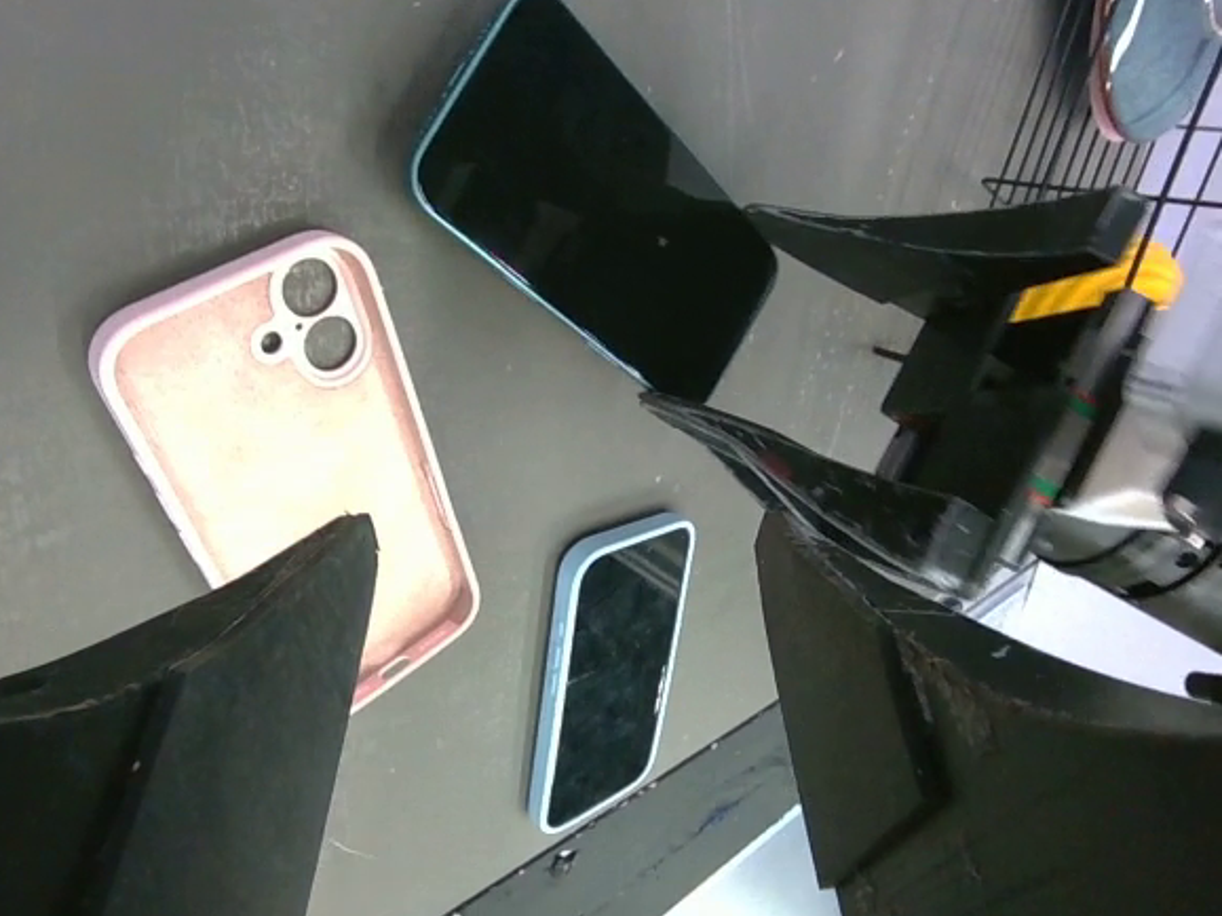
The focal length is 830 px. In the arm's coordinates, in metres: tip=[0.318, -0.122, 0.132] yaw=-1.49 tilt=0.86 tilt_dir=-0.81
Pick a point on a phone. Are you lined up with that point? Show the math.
Phone: at (549, 163)
Going straight down, the gripper lands at: (289, 387)
Error right in the image ~ 0.082 m
Error up in the image ~ 0.056 m
Image right, in the arm's axes = (cos(yaw), sin(yaw)) = (cos(-1.49), sin(-1.49)) = (0.081, -0.997)
Image up, in the arm's axes = (-sin(yaw), cos(yaw)) = (0.997, 0.081)
Move = error right * image right + error up * image up = 0.082 * (0.081, -0.997) + 0.056 * (0.997, 0.081) = (0.062, -0.077) m
Target = tip + move = (0.318, -0.122) + (0.062, -0.077) = (0.380, -0.199) m
Length of the move = sqrt(0.062**2 + (-0.077)**2) = 0.099 m
Lined up (within 0.02 m)? 0.099 >= 0.02, so no
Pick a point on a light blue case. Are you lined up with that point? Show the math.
Light blue case: at (596, 545)
Going straight down, the gripper lands at: (289, 387)
Error right in the image ~ 0.119 m
Error up in the image ~ -0.095 m
Image right, in the arm's axes = (cos(yaw), sin(yaw)) = (cos(-1.49), sin(-1.49)) = (0.081, -0.997)
Image up, in the arm's axes = (-sin(yaw), cos(yaw)) = (0.997, 0.081)
Move = error right * image right + error up * image up = 0.119 * (0.081, -0.997) + (-0.095) * (0.997, 0.081) = (-0.085, -0.126) m
Target = tip + move = (0.318, -0.122) + (-0.085, -0.126) = (0.233, -0.248) m
Length of the move = sqrt((-0.085)**2 + (-0.126)**2) = 0.152 m
Lined up (within 0.02 m)? 0.152 >= 0.02, so no
